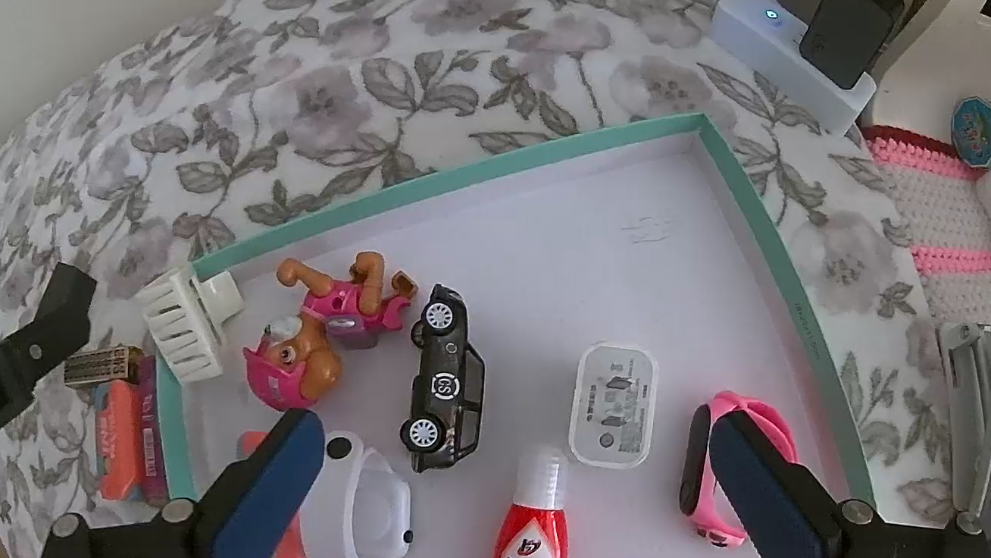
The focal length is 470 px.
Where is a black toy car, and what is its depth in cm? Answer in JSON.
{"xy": [439, 434], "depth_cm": 15.5}
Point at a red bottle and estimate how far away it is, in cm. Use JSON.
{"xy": [532, 543], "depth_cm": 14.7}
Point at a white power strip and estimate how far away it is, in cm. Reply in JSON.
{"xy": [751, 26], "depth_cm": 23.2}
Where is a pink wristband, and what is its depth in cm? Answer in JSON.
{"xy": [695, 495], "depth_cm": 15.2}
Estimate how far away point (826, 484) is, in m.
0.159
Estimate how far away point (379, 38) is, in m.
0.283
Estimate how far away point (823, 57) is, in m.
0.205
